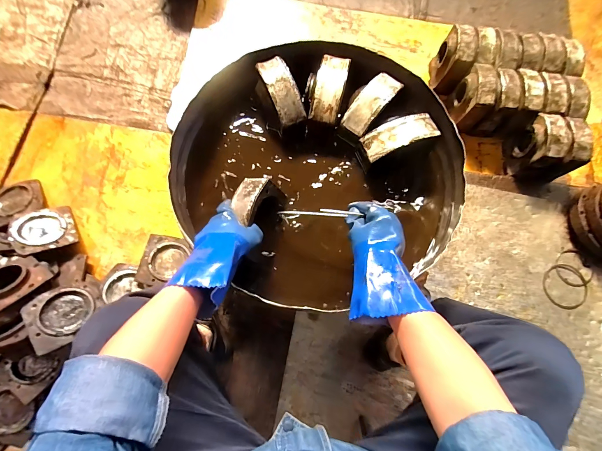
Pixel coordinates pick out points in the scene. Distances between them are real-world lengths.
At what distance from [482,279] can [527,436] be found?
0.75 m

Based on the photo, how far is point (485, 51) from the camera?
95.9 centimetres

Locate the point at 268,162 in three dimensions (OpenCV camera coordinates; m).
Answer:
(-0.073, -0.141, 0.641)

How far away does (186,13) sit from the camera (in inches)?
46.72

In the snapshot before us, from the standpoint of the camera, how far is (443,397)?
0.31 m

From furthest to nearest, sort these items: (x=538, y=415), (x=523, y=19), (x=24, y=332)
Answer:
(x=523, y=19), (x=24, y=332), (x=538, y=415)

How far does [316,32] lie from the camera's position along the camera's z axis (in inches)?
47.12

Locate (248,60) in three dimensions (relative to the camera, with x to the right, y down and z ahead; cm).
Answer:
(-11.5, -35.9, 61.8)

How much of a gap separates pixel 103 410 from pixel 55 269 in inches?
34.53

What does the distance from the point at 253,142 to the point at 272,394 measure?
68.3 centimetres

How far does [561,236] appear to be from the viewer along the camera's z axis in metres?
0.92

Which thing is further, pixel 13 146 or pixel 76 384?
pixel 13 146

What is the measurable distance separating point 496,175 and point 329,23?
2.971 feet

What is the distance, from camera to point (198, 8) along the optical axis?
1.19 m

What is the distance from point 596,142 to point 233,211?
1377mm

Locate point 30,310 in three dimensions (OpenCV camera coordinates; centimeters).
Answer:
(-71.3, 22.4, 75.1)

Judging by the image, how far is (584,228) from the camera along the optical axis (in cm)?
87.6

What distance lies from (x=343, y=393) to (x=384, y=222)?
600 millimetres

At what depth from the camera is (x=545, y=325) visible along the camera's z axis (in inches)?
34.42

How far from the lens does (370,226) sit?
448 millimetres

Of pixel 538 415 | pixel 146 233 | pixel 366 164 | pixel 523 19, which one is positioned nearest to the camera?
pixel 538 415

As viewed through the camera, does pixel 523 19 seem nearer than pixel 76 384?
No

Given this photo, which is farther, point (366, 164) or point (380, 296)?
point (366, 164)
